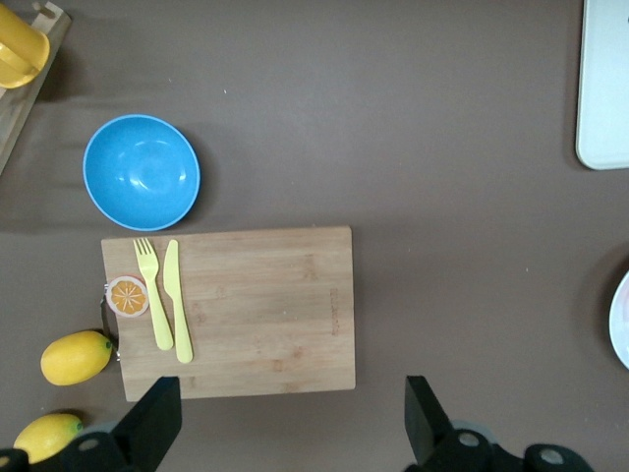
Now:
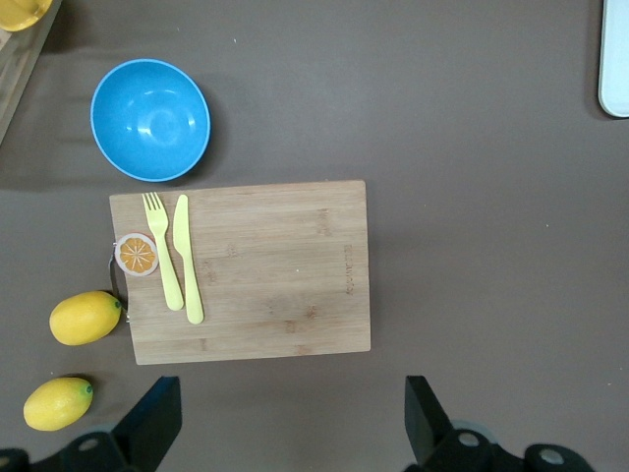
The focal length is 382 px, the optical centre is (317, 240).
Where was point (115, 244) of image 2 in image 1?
[106, 286]
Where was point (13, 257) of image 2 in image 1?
[5, 297]
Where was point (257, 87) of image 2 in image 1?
[246, 136]
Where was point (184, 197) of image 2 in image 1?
[174, 241]
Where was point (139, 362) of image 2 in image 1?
[128, 398]
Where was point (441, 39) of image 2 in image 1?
[426, 93]
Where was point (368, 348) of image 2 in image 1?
[352, 386]
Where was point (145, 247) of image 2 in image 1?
[136, 289]
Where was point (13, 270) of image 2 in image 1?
[5, 310]
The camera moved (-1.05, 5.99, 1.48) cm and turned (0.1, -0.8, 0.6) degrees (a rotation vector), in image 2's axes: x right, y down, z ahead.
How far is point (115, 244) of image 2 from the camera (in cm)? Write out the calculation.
In image 1: (106, 286)
Lens distortion: small
Corrected for the turn = (106, 286) rotated by (-0.1, 0.8, -0.6) degrees = (113, 288)
Parallax in y = 288 - 244 = 44 px
Pixels from centre = 288 - 240 = 48 px
Depth = (focal length * move down - pixels from centre * move ahead) / parallax = (382 * 5.99 - 48 * 1.48) / 44 = (2288.18 - 71.04) / 44 = 2217.14 / 44 = 50.4 cm
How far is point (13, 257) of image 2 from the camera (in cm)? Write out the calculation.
In image 1: (5, 297)
Lens distortion: small
Corrected for the turn = (5, 297) rotated by (-0.1, 0.8, -0.6) degrees = (14, 300)
Parallax in y = 300 - 257 = 43 px
Pixels from centre = 300 - 240 = 60 px
Depth = (focal length * move down - pixels from centre * move ahead) / parallax = (382 * 5.99 - 60 * 1.48) / 43 = (2288.18 - 88.8) / 43 = 2199.38 / 43 = 51.1 cm
